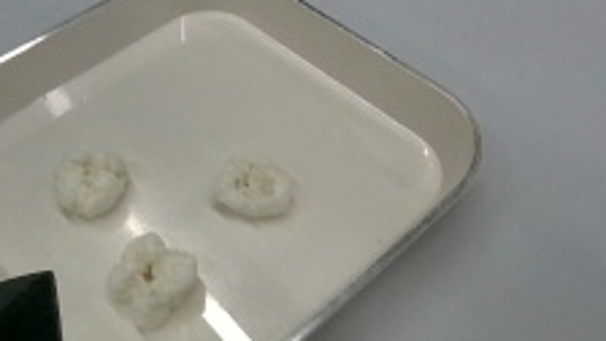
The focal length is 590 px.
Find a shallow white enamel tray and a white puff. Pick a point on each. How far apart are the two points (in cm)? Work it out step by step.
Shallow white enamel tray: at (201, 71), depth ≈ 22.3 cm
White puff: at (90, 177), depth ≈ 18.2 cm
Gap in the image plane ≈ 5.3 cm
Depth gap = 22.3 − 18.2 = 4.1 cm
Total distance = √(gap in the image plane² + depth gap²) = √(5.3² + 4.1²) = 6.7 cm
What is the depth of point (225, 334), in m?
0.164
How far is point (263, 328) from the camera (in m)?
0.164
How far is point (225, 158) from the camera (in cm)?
19.9
